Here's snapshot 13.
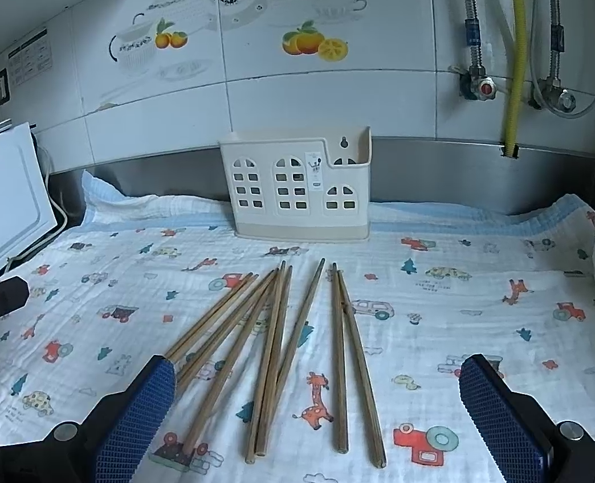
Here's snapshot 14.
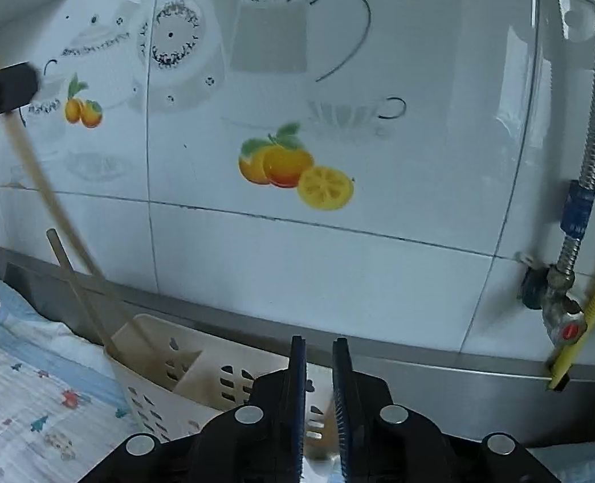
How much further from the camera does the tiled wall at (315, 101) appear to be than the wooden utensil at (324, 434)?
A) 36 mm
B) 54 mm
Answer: A
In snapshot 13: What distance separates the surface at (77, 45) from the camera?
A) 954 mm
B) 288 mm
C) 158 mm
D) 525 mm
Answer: D
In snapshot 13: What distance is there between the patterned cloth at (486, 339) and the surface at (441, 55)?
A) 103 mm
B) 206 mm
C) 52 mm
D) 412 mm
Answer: D
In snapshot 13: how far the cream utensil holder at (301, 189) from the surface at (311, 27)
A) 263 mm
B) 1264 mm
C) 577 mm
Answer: A
